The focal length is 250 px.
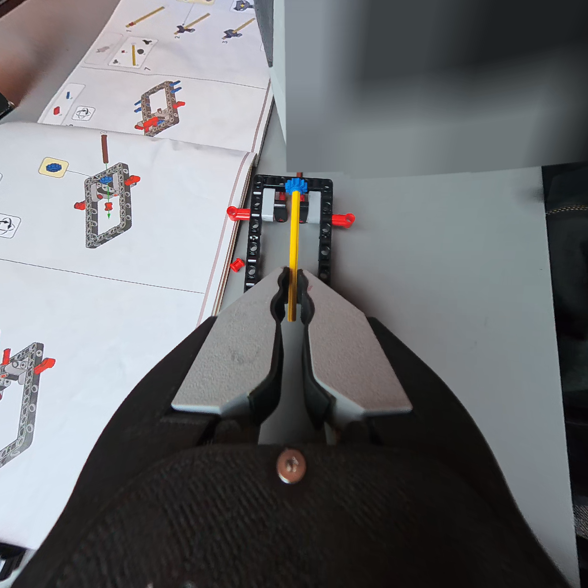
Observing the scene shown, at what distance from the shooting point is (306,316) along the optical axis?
0.369ft

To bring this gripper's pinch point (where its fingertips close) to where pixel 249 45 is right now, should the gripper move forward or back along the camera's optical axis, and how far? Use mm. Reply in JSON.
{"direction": "forward", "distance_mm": 111}

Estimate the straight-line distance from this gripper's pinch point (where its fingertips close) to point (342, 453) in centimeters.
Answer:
11.2

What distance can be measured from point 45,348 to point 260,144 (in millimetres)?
212

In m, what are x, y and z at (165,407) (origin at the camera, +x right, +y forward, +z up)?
(-0.034, 0.065, -0.030)

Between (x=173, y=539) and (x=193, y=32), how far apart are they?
40.6 cm

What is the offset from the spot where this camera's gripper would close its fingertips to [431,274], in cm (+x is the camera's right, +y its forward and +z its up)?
(10.1, 2.8, -0.1)

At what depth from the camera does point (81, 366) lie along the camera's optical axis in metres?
0.147

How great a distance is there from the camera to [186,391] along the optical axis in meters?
0.068

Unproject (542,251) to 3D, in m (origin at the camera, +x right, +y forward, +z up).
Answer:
(0.193, 0.191, 0.033)

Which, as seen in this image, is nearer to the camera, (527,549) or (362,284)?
(527,549)

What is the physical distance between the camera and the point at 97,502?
0.048 meters

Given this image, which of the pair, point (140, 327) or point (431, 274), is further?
point (431, 274)

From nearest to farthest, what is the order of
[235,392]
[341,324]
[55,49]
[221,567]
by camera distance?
[221,567]
[235,392]
[341,324]
[55,49]

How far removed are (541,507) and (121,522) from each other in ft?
0.660

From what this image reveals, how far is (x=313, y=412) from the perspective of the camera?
76 millimetres

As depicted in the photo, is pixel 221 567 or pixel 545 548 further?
pixel 545 548

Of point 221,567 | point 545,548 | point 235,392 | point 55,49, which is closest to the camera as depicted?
point 221,567

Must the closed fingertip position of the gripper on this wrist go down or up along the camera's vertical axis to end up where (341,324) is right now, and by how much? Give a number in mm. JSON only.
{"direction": "down", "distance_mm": 26}

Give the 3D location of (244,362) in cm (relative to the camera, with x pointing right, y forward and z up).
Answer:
(-1.5, 7.7, -2.1)

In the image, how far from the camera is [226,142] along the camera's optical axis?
0.212 metres

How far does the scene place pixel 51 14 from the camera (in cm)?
27.5

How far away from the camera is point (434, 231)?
194 mm

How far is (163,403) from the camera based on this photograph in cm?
6.6

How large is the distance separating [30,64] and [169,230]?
0.257 m

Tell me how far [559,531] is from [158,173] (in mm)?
335

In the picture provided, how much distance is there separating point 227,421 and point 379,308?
13.4 cm
